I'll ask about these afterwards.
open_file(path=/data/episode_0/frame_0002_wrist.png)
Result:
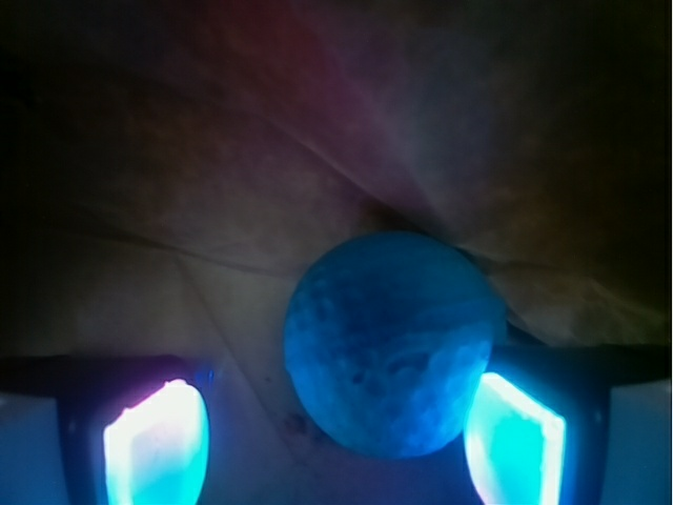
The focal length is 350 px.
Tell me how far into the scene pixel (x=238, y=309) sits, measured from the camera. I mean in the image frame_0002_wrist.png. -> 7.8 cm
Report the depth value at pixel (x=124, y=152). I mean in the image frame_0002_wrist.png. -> 6.8 cm
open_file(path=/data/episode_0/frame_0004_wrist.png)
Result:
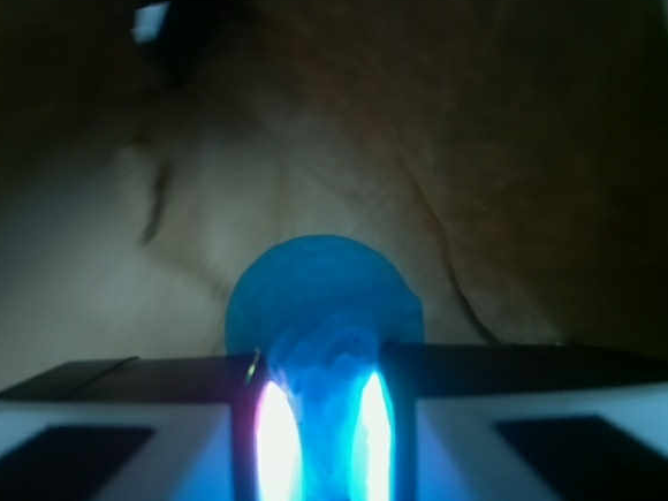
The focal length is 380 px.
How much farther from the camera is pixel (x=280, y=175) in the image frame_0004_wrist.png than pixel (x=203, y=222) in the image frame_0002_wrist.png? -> 5.5 cm
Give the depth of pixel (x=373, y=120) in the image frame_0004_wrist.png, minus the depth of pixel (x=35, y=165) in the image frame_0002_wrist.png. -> 5.1 cm
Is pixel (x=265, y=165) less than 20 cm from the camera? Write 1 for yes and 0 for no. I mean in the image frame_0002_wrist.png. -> 1
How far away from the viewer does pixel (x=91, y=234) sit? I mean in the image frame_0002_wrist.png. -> 7.3 cm
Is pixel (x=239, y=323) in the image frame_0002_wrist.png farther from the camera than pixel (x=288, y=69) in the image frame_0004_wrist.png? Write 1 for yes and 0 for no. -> 0
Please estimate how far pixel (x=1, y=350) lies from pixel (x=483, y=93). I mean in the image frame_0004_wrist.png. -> 15.2 cm
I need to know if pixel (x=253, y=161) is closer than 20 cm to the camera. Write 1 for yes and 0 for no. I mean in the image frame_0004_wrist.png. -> 1
